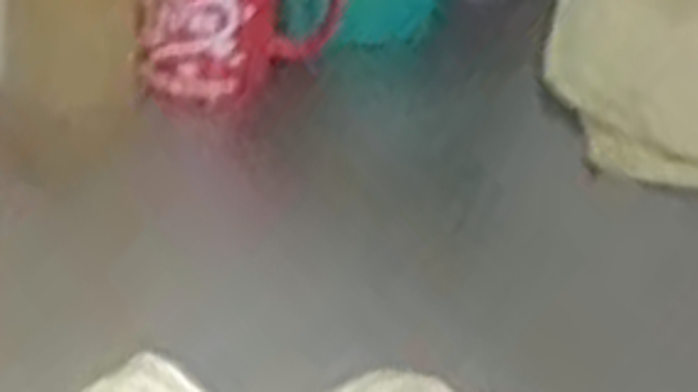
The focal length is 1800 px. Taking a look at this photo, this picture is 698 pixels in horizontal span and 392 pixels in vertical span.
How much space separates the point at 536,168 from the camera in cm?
97.4

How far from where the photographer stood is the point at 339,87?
94.9 cm

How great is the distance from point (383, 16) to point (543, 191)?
0.430 ft

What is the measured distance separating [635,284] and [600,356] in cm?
4.4

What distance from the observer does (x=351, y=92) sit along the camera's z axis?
949mm

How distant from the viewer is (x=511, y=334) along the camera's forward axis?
0.988 metres

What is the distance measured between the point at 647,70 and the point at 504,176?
0.095m

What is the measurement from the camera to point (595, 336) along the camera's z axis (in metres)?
0.985

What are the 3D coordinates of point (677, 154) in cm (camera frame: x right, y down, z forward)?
(16.7, -2.2, 92.5)

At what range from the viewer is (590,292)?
98.0 cm

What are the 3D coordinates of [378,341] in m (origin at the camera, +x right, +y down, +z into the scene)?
(0.016, 0.078, 0.968)

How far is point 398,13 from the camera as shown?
37.09 inches

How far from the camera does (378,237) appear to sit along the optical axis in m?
0.972

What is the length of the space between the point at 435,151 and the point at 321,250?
0.081 m

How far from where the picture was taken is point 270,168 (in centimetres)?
94.3

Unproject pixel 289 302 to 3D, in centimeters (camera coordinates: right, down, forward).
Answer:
(-3.1, 5.6, 94.9)

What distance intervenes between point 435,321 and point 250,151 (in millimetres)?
141

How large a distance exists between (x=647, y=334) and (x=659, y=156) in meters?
0.111
